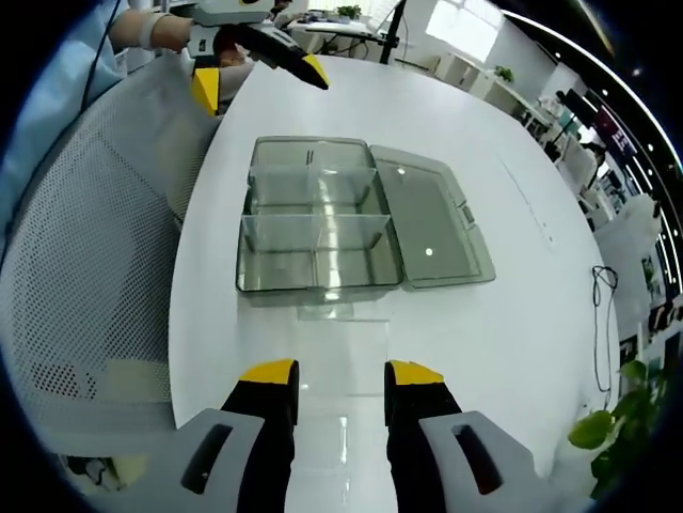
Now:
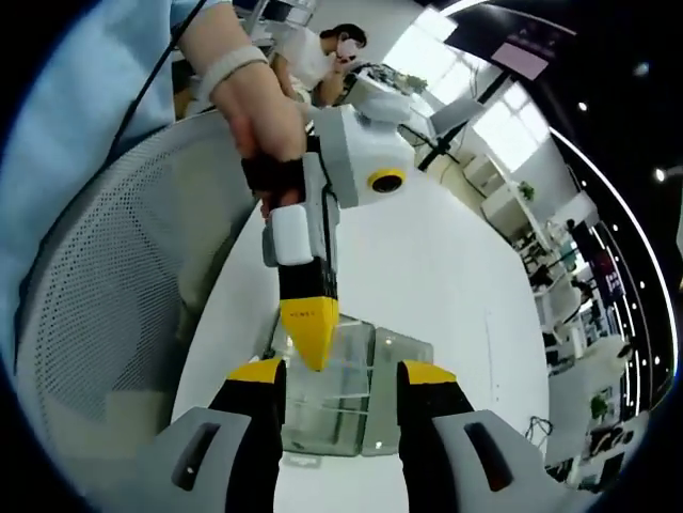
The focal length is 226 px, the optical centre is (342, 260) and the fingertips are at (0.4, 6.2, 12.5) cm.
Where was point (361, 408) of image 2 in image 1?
[388, 234]
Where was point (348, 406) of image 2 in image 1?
[373, 239]
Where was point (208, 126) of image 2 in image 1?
[159, 67]
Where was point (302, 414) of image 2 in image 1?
[322, 263]
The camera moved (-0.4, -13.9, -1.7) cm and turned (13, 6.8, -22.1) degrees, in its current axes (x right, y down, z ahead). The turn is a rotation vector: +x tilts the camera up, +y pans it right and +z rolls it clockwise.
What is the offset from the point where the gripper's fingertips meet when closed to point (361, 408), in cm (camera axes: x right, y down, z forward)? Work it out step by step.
Match in image 1: (388, 234)
Lens distortion: too large to triangulate
Estimated depth ≈ 21.0 cm
Right of the camera ≈ 2.1 cm
Down from the camera ≈ 16.3 cm
Offset = (right, down, depth) − fingertips = (2.1, 16.3, 21.0) − (0.4, 6.2, 12.5) = (1.7, 10.1, 8.5) cm
Would the fingertips close on that exact spot? no
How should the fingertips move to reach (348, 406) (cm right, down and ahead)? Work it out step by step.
Match in image 1: (373, 239)
Lens distortion: too large to triangulate
Estimated depth ≈ 22.7 cm
Right of the camera ≈ 0.7 cm
Down from the camera ≈ 17.2 cm
Offset = (right, down, depth) − fingertips = (0.7, 17.2, 22.7) − (0.4, 6.2, 12.5) = (0.3, 11.0, 10.2) cm
Would the fingertips close on that exact spot? no
